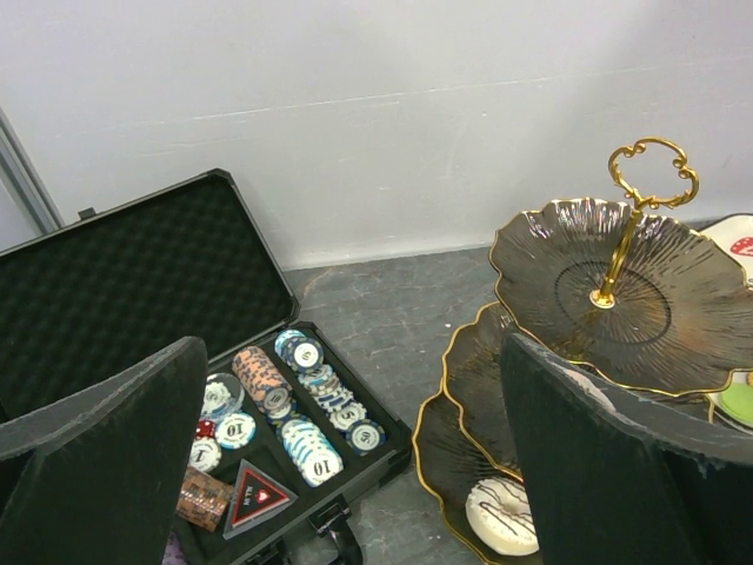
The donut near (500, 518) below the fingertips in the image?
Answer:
Yes.
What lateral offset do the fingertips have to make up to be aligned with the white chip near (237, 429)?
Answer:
That's 11.6 centimetres left.
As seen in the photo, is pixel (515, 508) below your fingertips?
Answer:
Yes.
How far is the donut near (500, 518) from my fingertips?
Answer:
approx 34.5 centimetres
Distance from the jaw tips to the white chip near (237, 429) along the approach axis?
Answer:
12.9 centimetres ahead.
